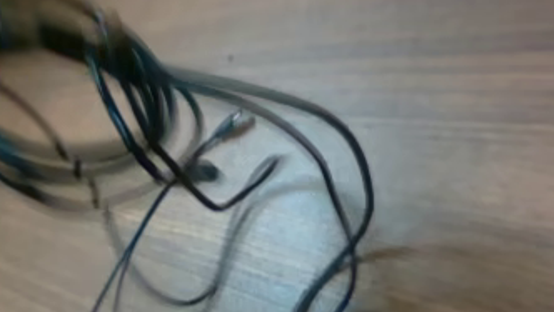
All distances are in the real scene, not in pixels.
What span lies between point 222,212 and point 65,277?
0.170 metres

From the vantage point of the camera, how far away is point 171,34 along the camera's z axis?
505mm

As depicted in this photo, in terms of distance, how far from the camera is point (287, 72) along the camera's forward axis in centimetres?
39.4

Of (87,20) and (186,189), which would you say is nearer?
(186,189)

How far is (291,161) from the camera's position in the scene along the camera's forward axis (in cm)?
35.7

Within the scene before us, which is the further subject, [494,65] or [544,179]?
[494,65]

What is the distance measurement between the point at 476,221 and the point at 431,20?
0.132 m

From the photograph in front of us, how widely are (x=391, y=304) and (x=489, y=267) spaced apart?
0.050m

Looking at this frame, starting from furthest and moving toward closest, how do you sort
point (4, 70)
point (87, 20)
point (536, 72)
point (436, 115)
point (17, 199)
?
point (4, 70), point (87, 20), point (17, 199), point (436, 115), point (536, 72)

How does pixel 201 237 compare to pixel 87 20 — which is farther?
pixel 87 20

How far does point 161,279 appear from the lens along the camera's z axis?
0.376 meters

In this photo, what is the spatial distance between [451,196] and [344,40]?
0.139 meters

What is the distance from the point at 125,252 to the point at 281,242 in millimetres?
144

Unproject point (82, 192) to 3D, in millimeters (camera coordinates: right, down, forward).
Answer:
(-178, 34, 477)

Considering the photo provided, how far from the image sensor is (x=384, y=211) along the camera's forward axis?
0.997 ft

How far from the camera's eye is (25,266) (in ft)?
1.578

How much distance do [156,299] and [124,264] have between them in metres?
0.051

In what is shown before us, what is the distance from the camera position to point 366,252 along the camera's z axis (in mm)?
299

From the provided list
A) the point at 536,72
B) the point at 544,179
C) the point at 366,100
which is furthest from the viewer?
the point at 366,100

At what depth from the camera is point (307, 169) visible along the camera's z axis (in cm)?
34.6

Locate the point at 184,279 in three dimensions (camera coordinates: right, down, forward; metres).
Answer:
(-0.064, 0.085, 0.363)

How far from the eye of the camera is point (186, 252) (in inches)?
14.70

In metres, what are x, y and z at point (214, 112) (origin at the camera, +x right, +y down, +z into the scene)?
(-0.049, -0.033, 0.420)
